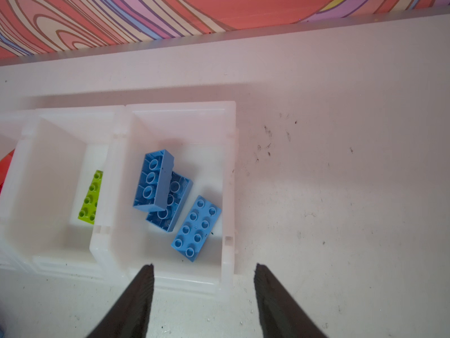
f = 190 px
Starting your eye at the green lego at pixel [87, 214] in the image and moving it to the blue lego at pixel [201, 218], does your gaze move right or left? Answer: Right.
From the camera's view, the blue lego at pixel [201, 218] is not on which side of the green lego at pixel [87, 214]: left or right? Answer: Left.
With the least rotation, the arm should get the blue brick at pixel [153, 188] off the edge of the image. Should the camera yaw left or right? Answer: Right.
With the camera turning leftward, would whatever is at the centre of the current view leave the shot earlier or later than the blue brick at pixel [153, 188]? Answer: Earlier.
